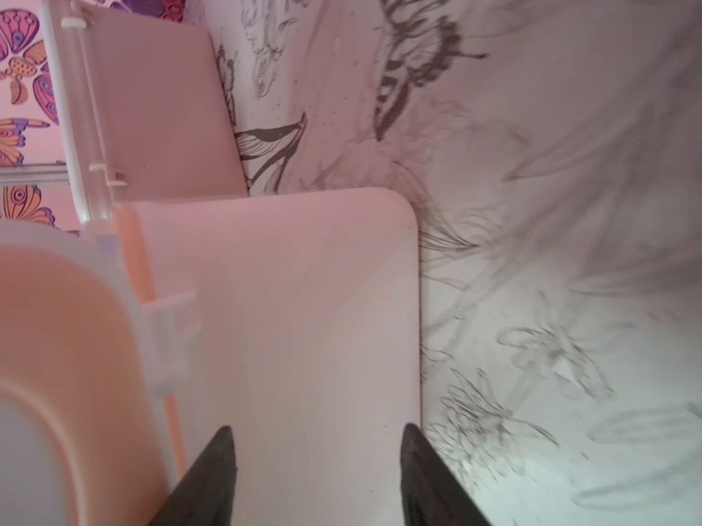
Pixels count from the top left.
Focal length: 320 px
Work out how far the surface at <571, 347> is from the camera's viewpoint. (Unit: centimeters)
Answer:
I'd estimate 13.4 cm.
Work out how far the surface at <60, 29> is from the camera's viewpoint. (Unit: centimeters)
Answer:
I'd estimate 26.2 cm.
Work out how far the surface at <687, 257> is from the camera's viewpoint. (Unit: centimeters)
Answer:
I'd estimate 10.6 cm.
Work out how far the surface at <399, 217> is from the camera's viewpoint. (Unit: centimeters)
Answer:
I'd estimate 17.1 cm.
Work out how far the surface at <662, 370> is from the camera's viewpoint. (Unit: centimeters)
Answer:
I'd estimate 11.5 cm.
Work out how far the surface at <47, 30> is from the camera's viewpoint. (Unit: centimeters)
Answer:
I'd estimate 26.2 cm.
